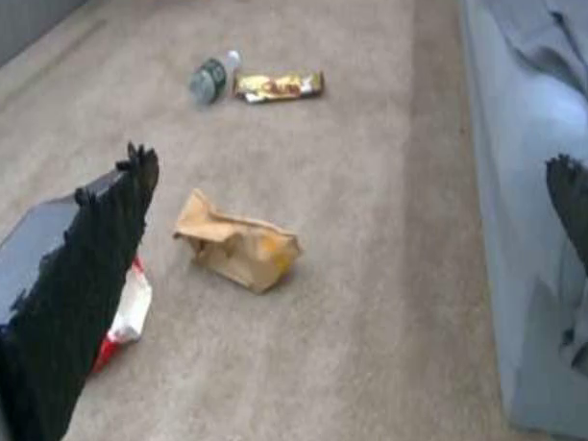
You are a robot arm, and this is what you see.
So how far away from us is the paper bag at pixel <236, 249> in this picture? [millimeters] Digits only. 663
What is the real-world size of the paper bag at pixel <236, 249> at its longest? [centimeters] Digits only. 17.5
